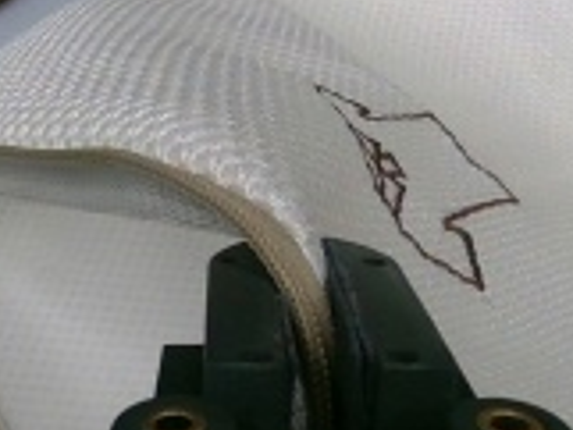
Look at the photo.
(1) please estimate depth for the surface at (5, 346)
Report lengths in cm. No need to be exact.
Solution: Around 22 centimetres.
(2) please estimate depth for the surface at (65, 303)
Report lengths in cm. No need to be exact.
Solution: Around 23 centimetres.
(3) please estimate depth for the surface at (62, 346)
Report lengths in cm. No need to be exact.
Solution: Around 22 centimetres.
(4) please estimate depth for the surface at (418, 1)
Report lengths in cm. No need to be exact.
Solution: Around 30 centimetres.
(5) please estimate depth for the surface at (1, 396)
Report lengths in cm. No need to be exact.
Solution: Around 21 centimetres.
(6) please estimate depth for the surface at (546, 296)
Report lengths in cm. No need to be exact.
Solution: Around 24 centimetres.
